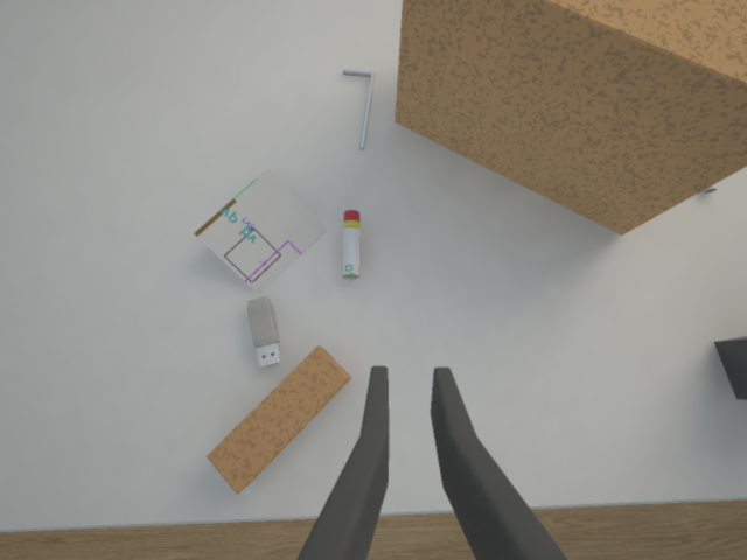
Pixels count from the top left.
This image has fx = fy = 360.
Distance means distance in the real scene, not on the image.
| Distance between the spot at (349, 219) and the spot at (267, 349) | 94 millimeters |
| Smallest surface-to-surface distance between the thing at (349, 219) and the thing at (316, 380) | 44 millimeters |
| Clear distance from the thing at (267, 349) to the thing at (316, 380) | 11 millimeters |
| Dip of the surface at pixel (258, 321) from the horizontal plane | 0° |
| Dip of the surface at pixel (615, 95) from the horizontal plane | 90° |
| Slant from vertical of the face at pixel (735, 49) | 90° |
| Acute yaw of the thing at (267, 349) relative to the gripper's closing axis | 74° |
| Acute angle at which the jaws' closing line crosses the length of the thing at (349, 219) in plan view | 89° |
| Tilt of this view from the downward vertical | 14° |
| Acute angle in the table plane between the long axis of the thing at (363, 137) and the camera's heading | 10° |
